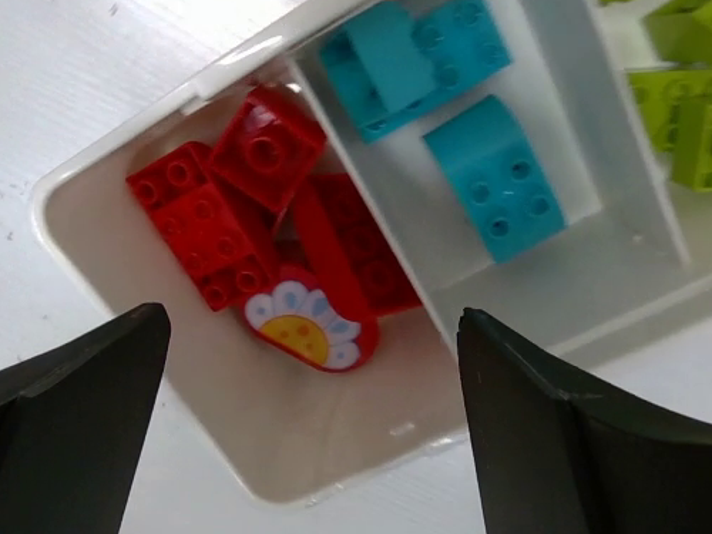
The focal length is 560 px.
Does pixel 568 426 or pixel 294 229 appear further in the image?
pixel 294 229

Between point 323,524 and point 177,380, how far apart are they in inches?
7.48

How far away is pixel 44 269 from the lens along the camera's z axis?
0.26 meters

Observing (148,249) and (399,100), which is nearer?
(399,100)

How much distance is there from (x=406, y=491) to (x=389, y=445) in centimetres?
13.8

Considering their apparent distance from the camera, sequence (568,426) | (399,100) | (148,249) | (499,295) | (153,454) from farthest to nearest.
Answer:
(153,454), (499,295), (148,249), (399,100), (568,426)

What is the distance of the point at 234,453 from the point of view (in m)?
0.20

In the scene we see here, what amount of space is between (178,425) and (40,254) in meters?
0.11

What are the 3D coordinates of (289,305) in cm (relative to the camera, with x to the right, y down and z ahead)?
(-2.8, 1.6, 23.6)

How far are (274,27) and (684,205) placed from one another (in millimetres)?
182

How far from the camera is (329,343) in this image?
244mm

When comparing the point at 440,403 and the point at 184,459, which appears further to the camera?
the point at 184,459

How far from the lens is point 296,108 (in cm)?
19.7

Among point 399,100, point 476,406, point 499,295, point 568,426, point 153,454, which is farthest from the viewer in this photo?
point 153,454

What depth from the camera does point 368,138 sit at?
0.22 metres

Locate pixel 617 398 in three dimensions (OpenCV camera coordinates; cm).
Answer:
(4.0, 2.0, 8.8)

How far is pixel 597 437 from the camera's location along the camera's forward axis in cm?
7.1

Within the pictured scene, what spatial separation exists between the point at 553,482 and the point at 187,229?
16.4 cm

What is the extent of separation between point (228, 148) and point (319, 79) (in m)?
0.04

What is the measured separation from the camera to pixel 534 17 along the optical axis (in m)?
0.22

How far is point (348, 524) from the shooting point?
33.0 cm

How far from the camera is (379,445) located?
0.20 m

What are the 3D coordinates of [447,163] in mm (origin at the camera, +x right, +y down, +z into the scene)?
(34, -39, 209)
